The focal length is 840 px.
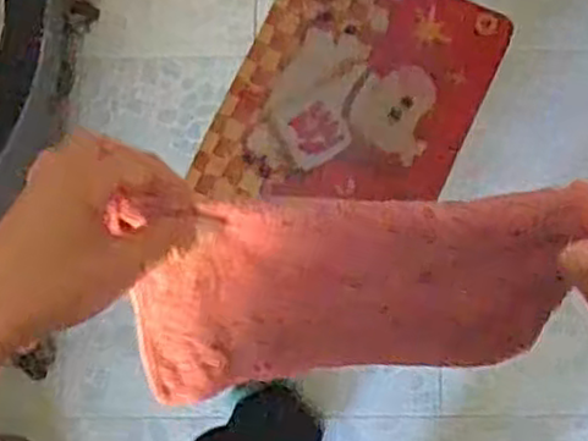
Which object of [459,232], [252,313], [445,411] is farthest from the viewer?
[445,411]

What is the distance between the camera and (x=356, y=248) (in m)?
0.448

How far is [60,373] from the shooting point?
52.00 inches

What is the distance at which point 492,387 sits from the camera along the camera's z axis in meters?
1.239

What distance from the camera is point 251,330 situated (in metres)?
0.474

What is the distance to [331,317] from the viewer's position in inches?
18.71

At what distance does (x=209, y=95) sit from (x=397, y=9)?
0.349 meters

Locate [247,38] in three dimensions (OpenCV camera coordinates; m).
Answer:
(-0.074, -0.306, 1.453)

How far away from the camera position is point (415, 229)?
0.430 m

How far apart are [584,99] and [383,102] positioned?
358mm

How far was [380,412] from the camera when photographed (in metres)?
1.224

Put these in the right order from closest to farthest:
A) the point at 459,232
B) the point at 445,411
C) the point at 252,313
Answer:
the point at 459,232 → the point at 252,313 → the point at 445,411

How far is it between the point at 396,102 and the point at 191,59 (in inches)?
14.08

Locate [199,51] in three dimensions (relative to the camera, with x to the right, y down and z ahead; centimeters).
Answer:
(-15.5, -28.4, 146.5)

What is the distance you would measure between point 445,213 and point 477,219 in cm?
1.6

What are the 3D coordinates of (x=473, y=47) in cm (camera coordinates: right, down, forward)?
(30.3, -28.7, 139.9)

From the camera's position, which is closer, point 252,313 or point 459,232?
point 459,232

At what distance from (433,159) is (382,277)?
929mm

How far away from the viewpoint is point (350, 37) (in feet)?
4.669

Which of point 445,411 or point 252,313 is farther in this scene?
point 445,411

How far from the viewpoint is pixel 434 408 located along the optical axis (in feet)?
4.056

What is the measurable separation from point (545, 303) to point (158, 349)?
0.710ft
